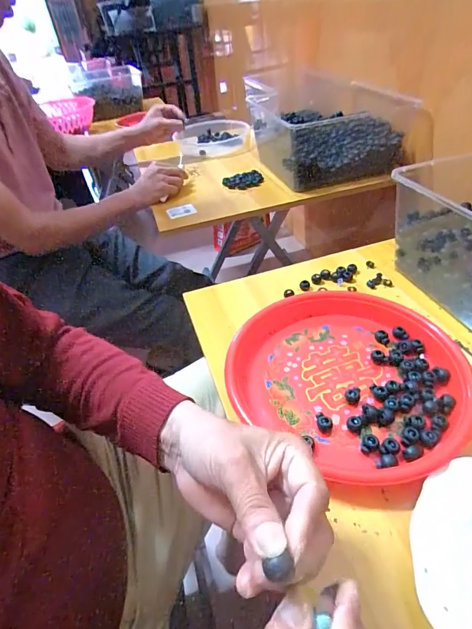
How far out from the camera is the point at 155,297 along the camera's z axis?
0.905 m

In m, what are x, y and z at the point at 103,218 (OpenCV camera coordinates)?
(-0.313, -0.226, 0.856)

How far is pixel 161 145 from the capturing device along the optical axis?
1.124 m

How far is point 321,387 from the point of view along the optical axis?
1.320 feet

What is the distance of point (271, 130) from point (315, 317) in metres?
0.726

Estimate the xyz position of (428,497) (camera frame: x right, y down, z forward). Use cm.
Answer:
(15.6, 14.8, 29.3)

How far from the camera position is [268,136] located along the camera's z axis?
3.324ft

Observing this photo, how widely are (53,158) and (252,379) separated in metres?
0.875

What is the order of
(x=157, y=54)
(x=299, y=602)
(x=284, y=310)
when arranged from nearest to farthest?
1. (x=299, y=602)
2. (x=284, y=310)
3. (x=157, y=54)

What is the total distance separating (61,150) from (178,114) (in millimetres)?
315

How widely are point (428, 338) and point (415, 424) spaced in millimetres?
124

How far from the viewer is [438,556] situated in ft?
0.879

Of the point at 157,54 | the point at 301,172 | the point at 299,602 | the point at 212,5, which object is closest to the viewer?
the point at 299,602

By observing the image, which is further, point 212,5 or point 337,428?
point 212,5

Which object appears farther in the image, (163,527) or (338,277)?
(338,277)

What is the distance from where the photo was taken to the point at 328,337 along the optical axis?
0.459 metres

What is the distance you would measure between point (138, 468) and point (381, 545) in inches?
9.51

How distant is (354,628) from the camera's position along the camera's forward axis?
0.182 m

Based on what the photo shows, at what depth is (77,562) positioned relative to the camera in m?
0.337

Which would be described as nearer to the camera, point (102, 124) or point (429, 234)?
point (429, 234)

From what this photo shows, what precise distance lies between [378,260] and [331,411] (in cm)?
29.9

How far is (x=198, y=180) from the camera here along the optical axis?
2.961 ft

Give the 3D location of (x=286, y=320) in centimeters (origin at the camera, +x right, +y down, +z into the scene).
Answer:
(6.8, 0.8, 48.4)
